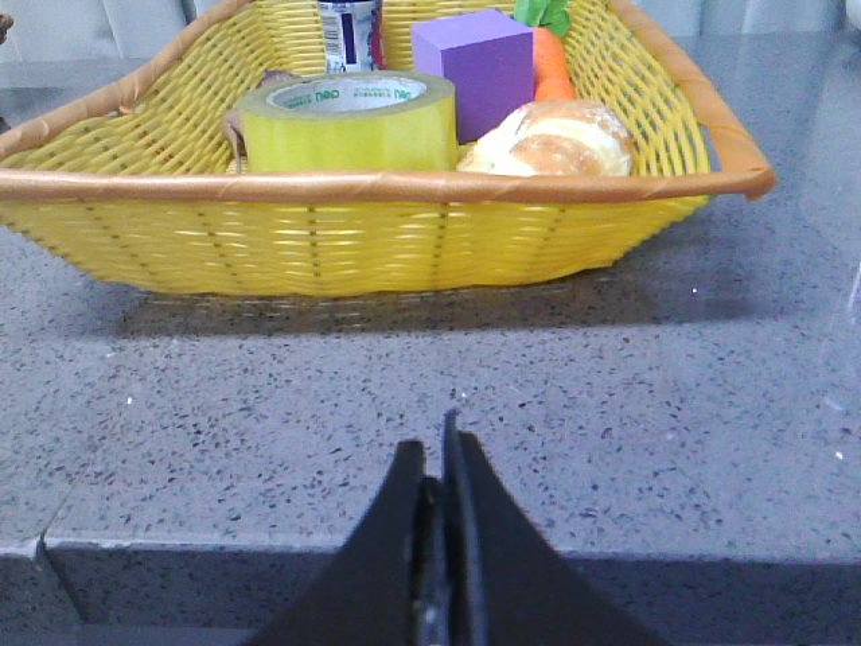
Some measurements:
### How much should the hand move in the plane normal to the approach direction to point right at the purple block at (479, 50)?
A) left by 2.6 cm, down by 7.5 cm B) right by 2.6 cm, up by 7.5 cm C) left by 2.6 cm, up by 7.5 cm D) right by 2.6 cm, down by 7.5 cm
B) right by 2.6 cm, up by 7.5 cm

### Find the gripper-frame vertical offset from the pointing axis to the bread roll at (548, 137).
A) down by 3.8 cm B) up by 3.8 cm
B) up by 3.8 cm

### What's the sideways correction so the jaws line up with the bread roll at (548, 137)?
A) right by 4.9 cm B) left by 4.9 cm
A) right by 4.9 cm

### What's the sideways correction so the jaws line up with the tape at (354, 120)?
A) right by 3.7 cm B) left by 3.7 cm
B) left by 3.7 cm

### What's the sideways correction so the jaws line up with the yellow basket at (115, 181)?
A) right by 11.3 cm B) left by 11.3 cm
B) left by 11.3 cm

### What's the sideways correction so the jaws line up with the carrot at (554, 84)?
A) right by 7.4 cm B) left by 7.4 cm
A) right by 7.4 cm

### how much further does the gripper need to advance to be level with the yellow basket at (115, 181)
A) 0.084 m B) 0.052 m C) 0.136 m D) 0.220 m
C) 0.136 m

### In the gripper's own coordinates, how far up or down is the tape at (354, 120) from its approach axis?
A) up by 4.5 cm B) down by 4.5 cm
A) up by 4.5 cm

